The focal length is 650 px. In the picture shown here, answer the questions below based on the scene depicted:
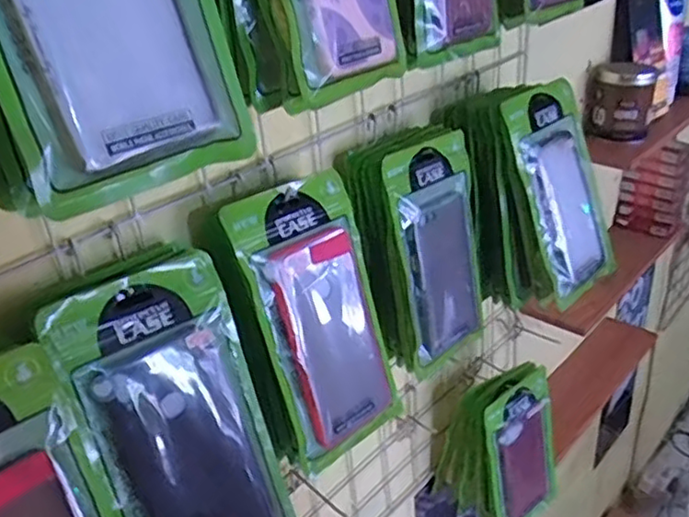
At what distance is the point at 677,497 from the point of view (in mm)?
1780

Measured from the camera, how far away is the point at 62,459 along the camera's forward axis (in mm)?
353

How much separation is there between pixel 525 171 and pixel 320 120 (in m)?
0.201

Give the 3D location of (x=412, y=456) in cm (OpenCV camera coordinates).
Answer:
(8.7, 25.2, 82.9)

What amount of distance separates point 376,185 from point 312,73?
168 millimetres

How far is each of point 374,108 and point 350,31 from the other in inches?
7.00

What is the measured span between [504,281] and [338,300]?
24.7cm

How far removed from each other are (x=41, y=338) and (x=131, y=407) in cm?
6.5

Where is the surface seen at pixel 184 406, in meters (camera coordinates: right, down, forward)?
(-0.099, 0.092, 0.404)

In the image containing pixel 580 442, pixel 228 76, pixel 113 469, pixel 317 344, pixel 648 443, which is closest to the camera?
pixel 228 76

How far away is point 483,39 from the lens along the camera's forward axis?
0.538 metres

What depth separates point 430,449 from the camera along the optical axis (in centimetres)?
87.1

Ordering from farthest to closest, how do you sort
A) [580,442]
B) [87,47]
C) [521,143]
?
[580,442] > [521,143] > [87,47]

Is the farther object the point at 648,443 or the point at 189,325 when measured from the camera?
the point at 648,443

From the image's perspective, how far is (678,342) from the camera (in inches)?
81.54

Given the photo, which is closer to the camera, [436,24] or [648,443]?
[436,24]

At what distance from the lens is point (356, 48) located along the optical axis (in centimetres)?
41.2

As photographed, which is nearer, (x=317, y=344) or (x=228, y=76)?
(x=228, y=76)

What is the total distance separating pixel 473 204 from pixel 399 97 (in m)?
0.129

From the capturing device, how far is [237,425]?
430 millimetres

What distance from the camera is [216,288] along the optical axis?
42.3cm

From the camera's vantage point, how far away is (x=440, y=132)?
57.7cm

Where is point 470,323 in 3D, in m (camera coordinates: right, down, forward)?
(0.123, 0.063, 0.637)
